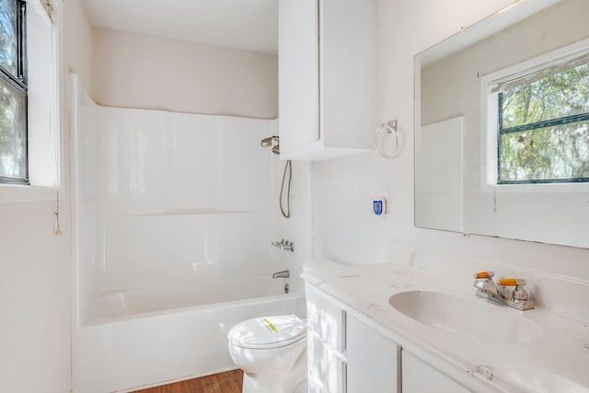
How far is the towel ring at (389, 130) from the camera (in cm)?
157.7
